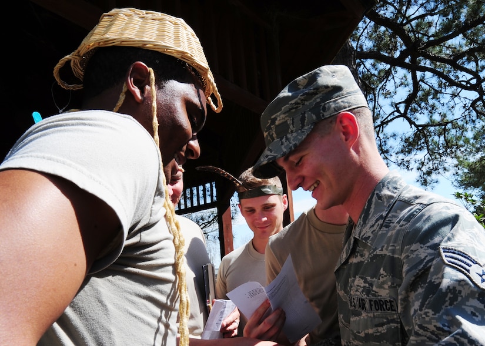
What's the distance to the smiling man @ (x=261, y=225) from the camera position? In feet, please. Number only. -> 6.7
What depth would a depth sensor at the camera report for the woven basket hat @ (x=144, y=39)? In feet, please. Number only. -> 3.2
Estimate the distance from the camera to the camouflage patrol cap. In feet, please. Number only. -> 4.2
